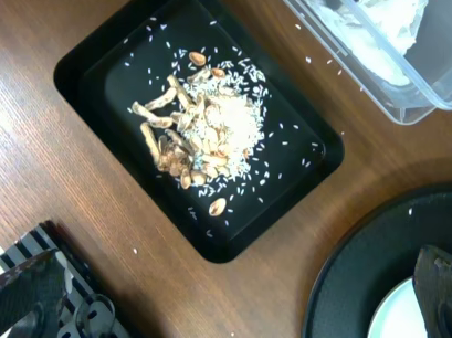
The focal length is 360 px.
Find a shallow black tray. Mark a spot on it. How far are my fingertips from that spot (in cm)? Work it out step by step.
Where the fingertips would meet: pixel (240, 267), depth ~ 9.5 cm
Shallow black tray: pixel (112, 73), depth ~ 40.6 cm
Forward = object depth - fingertip depth = 40.6 - 9.5 = 31.1 cm
Right of the fingertips ~ -14.9 cm
Down from the fingertips ~ -11.0 cm
Straight-line distance = sqrt(forward**2 + right**2 + down**2) = sqrt(31.1**2 + (-14.9)**2 + (-11.0)**2) = 36.2 cm
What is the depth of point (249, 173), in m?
0.406
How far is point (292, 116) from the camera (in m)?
0.409
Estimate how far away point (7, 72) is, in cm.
40.6
